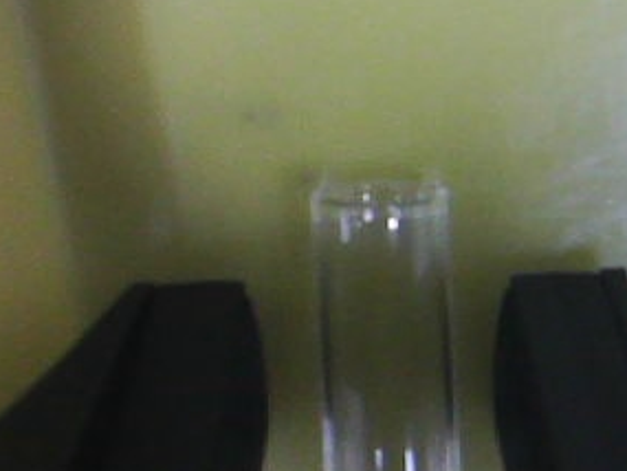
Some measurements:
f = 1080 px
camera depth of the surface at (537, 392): 3.7 inches
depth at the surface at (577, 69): 4.9 inches
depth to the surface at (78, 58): 5.0 inches
